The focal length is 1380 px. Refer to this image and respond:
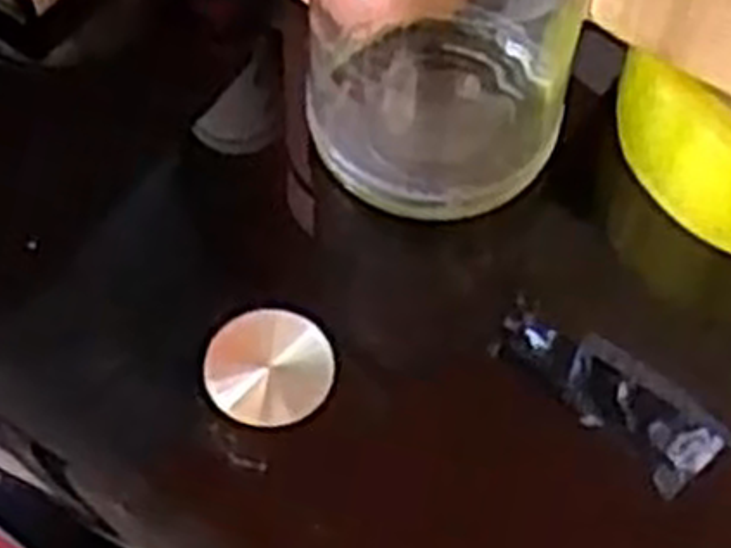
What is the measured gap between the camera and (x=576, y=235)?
0.47 meters

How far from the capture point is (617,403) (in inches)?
21.11

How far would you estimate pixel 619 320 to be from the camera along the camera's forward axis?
489mm

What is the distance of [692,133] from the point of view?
376mm

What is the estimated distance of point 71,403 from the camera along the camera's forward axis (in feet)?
2.95

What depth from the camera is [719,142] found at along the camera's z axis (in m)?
0.37

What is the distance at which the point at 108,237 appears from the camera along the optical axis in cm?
88.2
